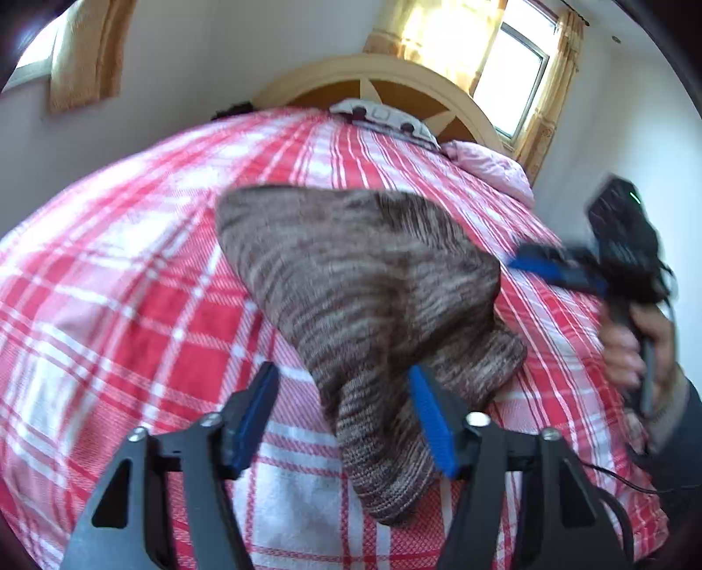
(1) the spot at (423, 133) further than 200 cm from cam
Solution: no
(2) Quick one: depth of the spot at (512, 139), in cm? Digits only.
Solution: 146.4
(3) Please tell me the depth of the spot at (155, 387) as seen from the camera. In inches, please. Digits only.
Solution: 4.3
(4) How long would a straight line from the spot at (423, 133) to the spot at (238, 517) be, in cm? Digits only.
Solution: 157.4
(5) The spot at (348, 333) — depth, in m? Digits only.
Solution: 0.107
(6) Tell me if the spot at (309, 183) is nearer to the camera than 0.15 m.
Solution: no
